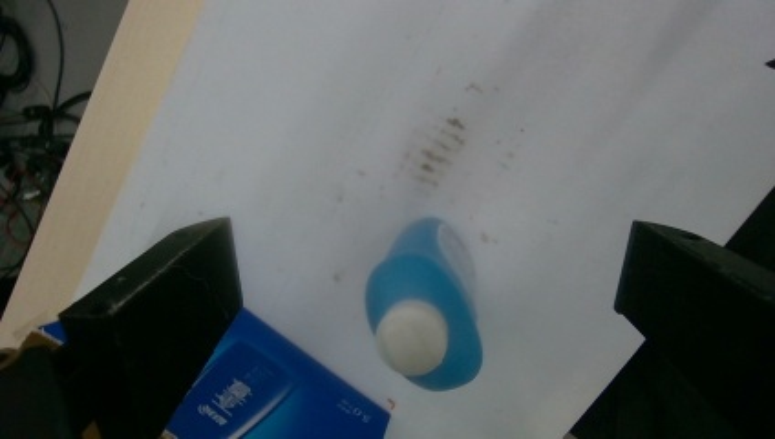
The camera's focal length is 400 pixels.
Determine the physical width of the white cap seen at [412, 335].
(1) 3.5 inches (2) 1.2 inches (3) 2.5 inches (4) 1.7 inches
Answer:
(2) 1.2 inches
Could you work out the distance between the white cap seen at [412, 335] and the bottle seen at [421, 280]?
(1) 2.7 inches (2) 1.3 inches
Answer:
(2) 1.3 inches
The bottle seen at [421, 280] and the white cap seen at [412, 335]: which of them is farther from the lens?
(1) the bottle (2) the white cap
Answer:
(1) the bottle
